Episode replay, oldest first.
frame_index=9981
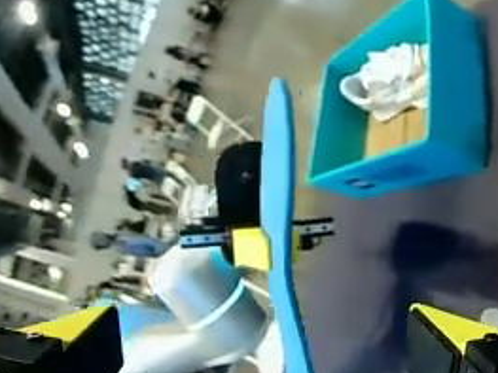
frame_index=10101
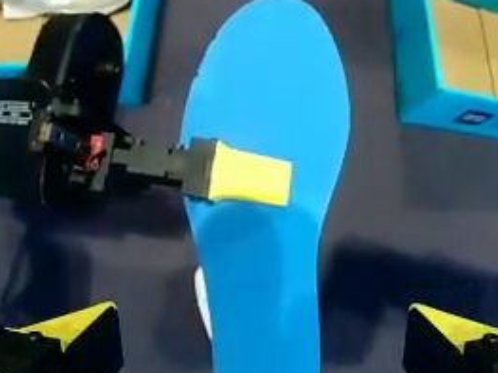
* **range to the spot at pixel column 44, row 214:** 1.8 feet
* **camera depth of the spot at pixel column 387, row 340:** 1.8 feet
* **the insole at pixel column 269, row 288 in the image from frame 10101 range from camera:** 0.7 feet
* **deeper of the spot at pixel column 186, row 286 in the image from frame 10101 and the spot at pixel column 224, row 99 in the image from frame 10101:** the spot at pixel column 186, row 286 in the image from frame 10101
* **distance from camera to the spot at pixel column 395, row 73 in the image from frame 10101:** 2.1 feet
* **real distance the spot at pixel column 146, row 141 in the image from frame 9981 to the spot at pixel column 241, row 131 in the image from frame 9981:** 11.2 feet
